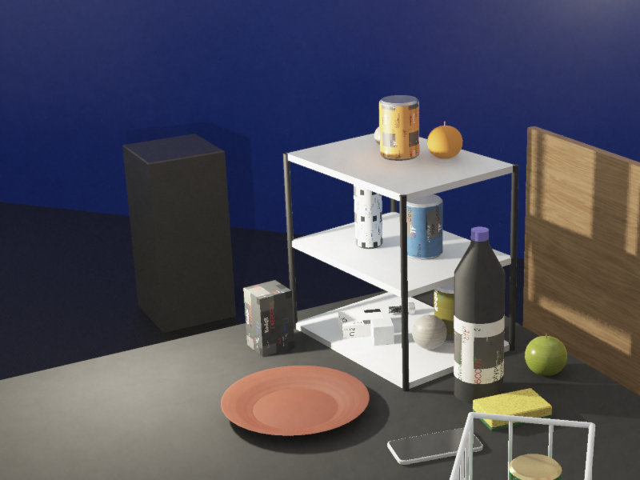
Estimate the distance between the camera and the can at pixel [399, 127]. In cm, please. Tell me briefly.
=> It's about 217 centimetres away.
Estimate the distance between the camera and the sponge at pixel [513, 406]. In cm, please. Tell me briefly.
=> It's about 200 centimetres away.
Estimate the distance between the camera and the bolt at pixel [398, 309]. In cm, please. Tell me briefly.
=> It's about 241 centimetres away.
Estimate the distance between the camera and the spot at pixel [58, 376]. In cm, please. Tell me briefly.
=> It's about 223 centimetres away.
Estimate the distance between the camera and the block at pixel [382, 331]. In cm, please. Tell me briefly.
=> It's about 227 centimetres away.
